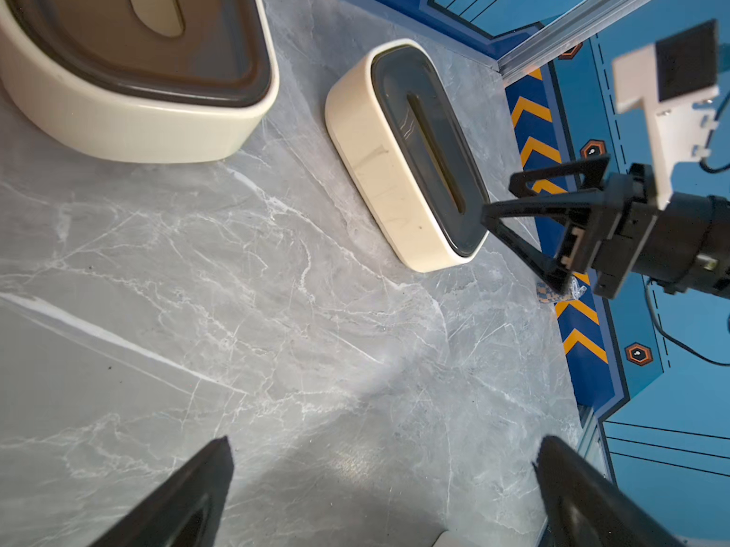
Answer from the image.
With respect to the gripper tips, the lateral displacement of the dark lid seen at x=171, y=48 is 4.2 inches to the left.
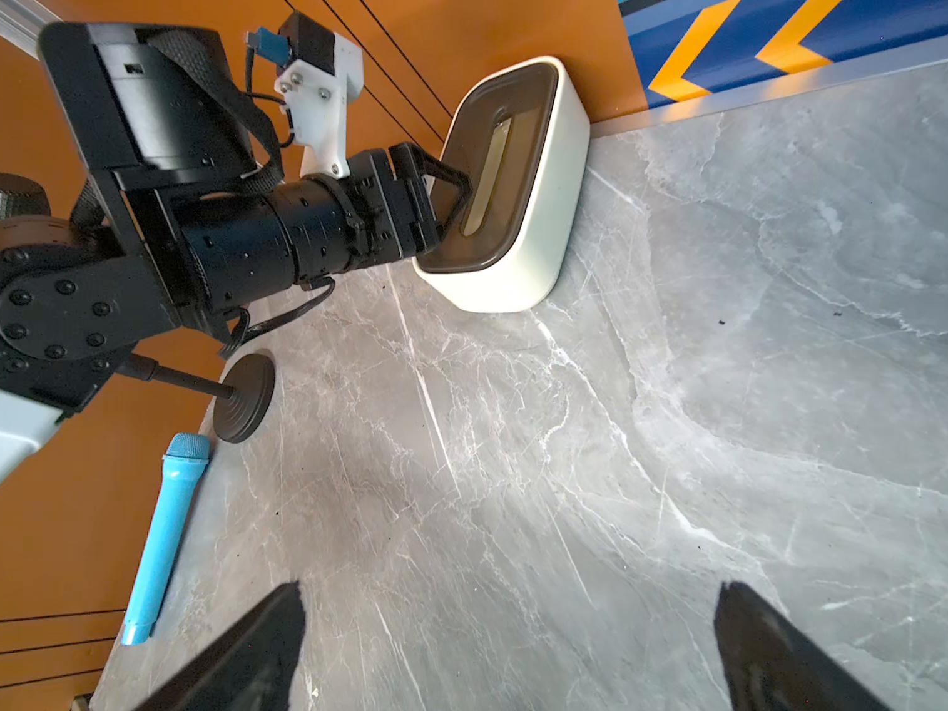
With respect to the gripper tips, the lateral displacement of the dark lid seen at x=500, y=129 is 0.5 inches to the left.
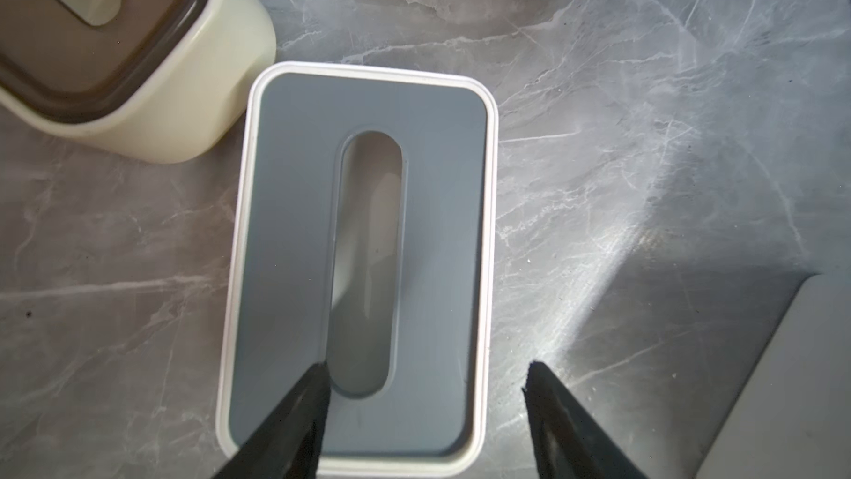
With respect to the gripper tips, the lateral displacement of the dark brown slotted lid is 6.4 inches to the left.
